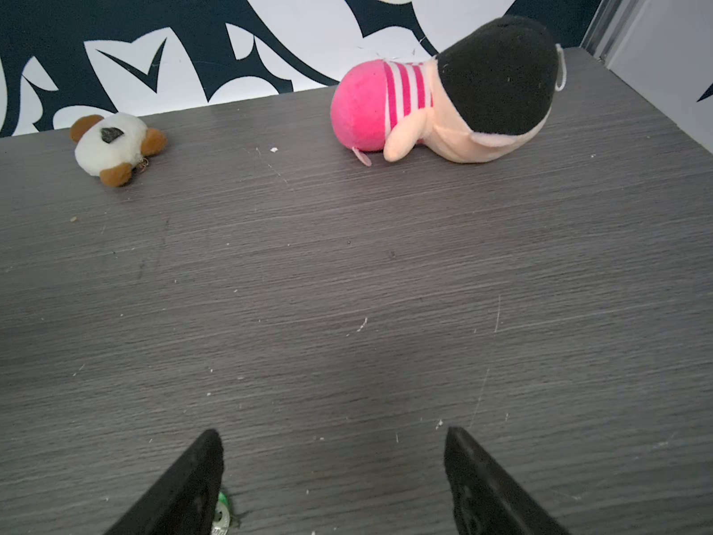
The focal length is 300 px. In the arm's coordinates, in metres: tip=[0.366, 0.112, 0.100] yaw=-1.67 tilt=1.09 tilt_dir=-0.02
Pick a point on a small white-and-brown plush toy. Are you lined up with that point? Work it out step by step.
Small white-and-brown plush toy: pixel (111, 148)
Spot straight below the gripper: (354, 465)
Offset right in the picture ~ -0.231 m
Offset up in the picture ~ 0.256 m
Picture right, in the arm's axes = (cos(yaw), sin(yaw)) = (cos(-1.67), sin(-1.67)) = (-0.099, -0.995)
Picture up, in the arm's axes = (-sin(yaw), cos(yaw)) = (0.995, -0.099)
Move = offset right * picture right + offset up * picture up = -0.231 * (-0.099, -0.995) + 0.256 * (0.995, -0.099) = (0.278, 0.205) m
New position = tip + move = (0.366, 0.112) + (0.278, 0.205) = (0.644, 0.317) m
Distance to move = sqrt(0.278**2 + 0.205**2) = 0.345 m
Lined up (within 0.02 m)? 0.345 >= 0.02, so no
